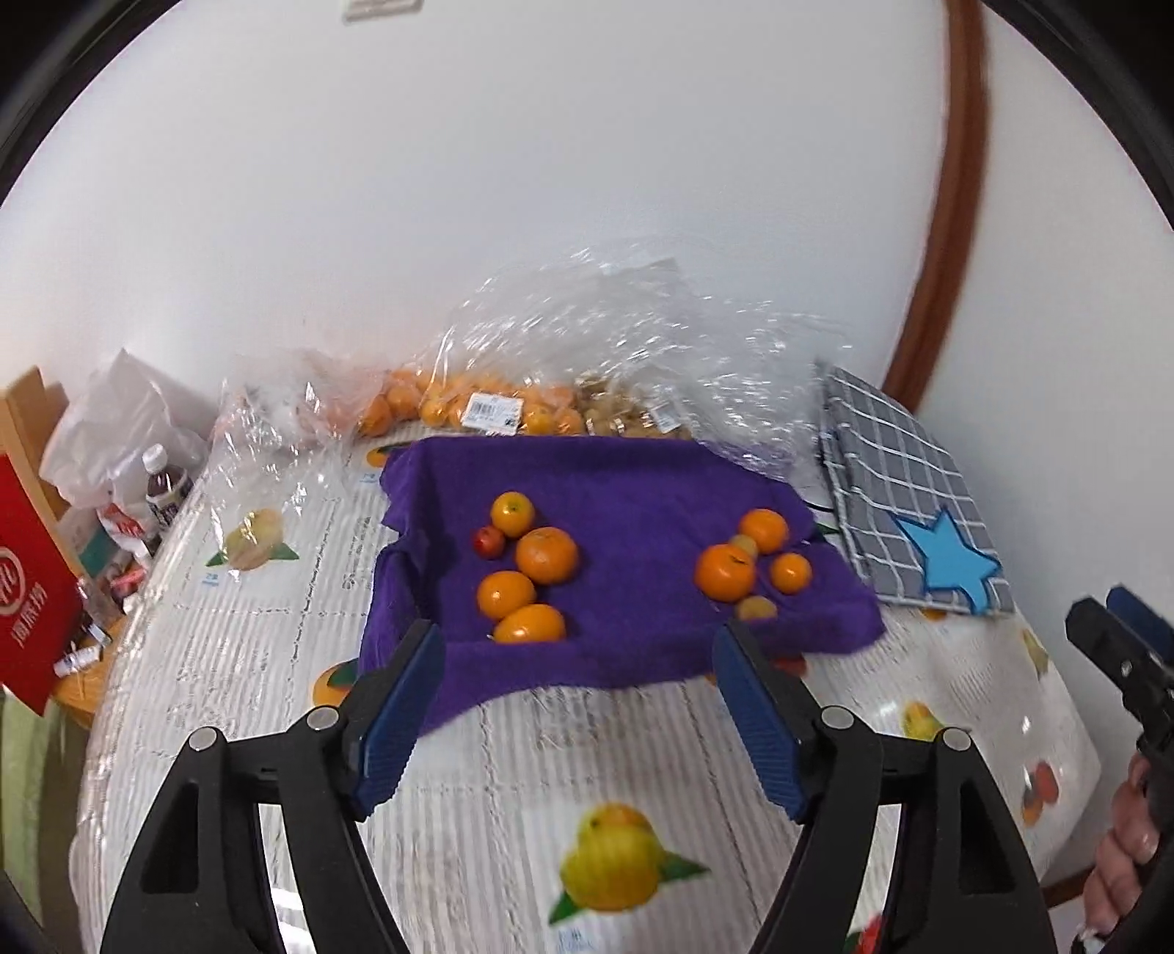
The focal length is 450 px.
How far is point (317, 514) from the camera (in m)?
0.337
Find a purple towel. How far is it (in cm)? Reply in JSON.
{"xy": [642, 508], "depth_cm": 38.5}
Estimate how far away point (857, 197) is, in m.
0.422
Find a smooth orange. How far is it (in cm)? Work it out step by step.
Location: (548, 555)
Opposite edges: (515, 555), (578, 555)
Span in pixels = 578 - 515 = 63 px
Physical span ≈ 4.2 cm
Depth = focal length × physical span / span in pixels = 450 × 4.2 / 63 = 30.0 cm
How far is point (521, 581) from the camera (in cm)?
27.9
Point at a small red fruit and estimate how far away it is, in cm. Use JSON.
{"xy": [486, 541], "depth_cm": 31.3}
